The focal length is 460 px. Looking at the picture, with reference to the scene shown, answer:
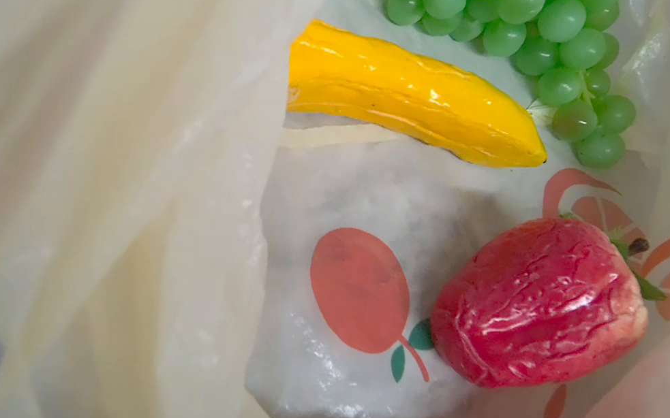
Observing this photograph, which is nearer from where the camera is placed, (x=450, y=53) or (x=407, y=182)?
(x=407, y=182)

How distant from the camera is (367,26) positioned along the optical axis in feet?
0.707

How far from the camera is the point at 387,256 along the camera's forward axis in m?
0.178

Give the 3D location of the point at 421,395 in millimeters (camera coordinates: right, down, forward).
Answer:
(27, 59, 167)

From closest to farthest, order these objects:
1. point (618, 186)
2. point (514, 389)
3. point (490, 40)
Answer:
point (514, 389) < point (490, 40) < point (618, 186)

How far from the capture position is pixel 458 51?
9.11 inches

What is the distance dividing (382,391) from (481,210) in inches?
3.43

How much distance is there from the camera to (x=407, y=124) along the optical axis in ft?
0.611

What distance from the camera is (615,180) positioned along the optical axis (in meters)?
0.254

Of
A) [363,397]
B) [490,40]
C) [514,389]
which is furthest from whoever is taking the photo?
[490,40]

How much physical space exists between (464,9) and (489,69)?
3.6 centimetres

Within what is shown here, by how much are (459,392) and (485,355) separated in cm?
2.2

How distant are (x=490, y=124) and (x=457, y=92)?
0.062ft

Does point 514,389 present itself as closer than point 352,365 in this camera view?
No

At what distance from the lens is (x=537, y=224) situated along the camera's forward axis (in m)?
0.177

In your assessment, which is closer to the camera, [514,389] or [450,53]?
[514,389]

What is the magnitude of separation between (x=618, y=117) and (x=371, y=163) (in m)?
0.128

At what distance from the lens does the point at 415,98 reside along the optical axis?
0.177 metres

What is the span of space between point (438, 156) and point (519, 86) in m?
0.068

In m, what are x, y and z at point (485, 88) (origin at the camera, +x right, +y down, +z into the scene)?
(0.055, -0.044, 0.194)

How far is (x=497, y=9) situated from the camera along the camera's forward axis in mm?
207

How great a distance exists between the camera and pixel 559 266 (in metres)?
0.164

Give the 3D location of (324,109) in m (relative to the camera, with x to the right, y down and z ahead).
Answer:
(-0.005, -0.034, 0.173)
